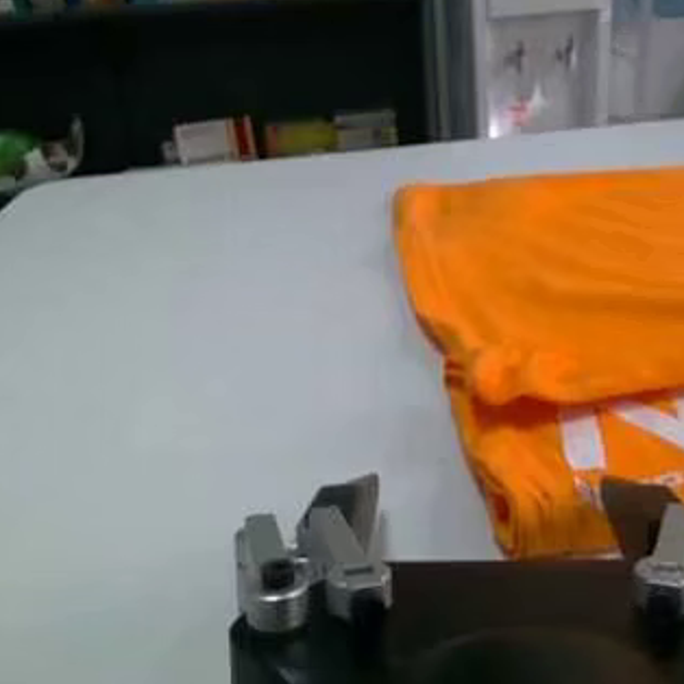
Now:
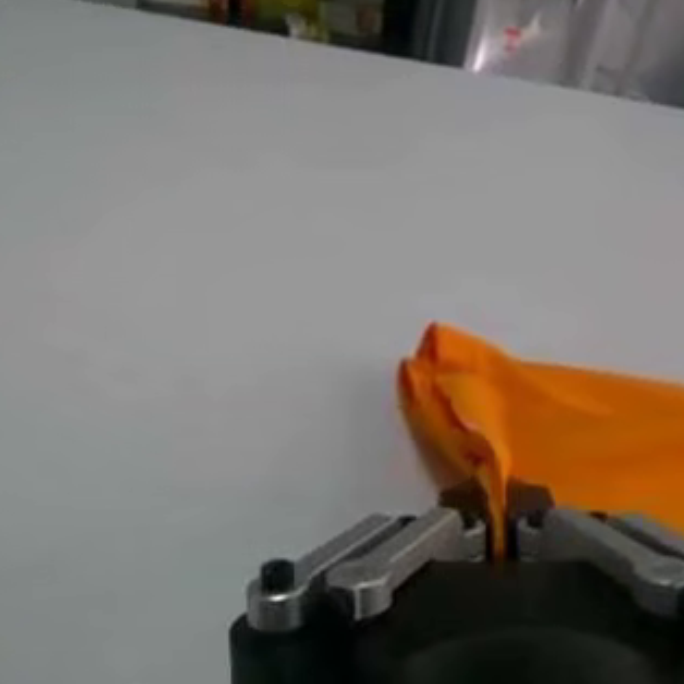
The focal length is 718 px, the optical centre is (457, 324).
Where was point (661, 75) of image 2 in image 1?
[675, 108]
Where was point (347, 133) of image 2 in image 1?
[334, 222]
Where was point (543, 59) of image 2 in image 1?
[553, 124]
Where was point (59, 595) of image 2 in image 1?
[63, 671]
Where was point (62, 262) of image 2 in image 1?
[74, 387]
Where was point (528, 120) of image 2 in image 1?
[509, 168]
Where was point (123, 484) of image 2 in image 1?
[124, 563]
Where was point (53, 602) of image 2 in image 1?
[57, 678]
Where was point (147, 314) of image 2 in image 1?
[149, 414]
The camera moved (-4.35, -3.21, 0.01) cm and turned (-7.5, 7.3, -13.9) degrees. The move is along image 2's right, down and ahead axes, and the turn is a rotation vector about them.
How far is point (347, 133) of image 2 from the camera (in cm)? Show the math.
In image 1: (334, 222)
Lens distortion: small
With the camera's turn undone = (334, 222) rotated by (7.5, -7.3, 13.9) degrees = (275, 80)
Disparity in x = 275 - 347 = -72 px
Pixels from centre = 275 - 457 = -182 px
Depth = (focal length * move right - pixels from centre * move ahead) / disparity = (718 * (-4.35) - (-182) * 0.01) / (-72) = (-3123.3 - (-1.82)) / (-72) = -3121.48 / (-72) = 43.4 cm
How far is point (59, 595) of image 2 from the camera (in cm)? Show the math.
In image 1: (63, 671)
Lens distortion: small
With the camera's turn undone = (63, 671) rotated by (7.5, -7.3, 13.9) degrees = (-109, 469)
Disparity in x = -109 - 59 = -168 px
Pixels from centre = -109 - 457 = -566 px
Depth = (focal length * move right - pixels from centre * move ahead) / disparity = (718 * (-4.35) - (-566) * 0.01) / (-168) = (-3123.3 - (-5.66)) / (-168) = -3117.64 / (-168) = 18.6 cm
